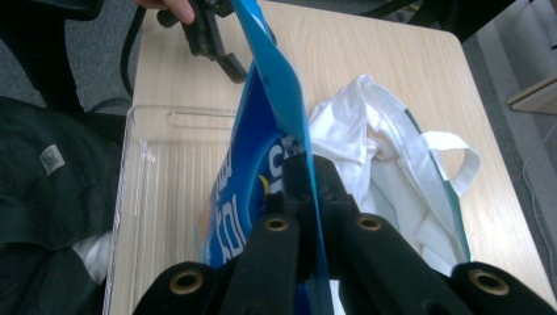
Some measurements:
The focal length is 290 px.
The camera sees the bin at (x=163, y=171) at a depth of 34.5 centimeters.
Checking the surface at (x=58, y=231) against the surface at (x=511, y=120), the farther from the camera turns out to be the surface at (x=511, y=120).
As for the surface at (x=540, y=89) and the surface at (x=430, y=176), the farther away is the surface at (x=540, y=89).
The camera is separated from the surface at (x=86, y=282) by 34.7 centimeters.
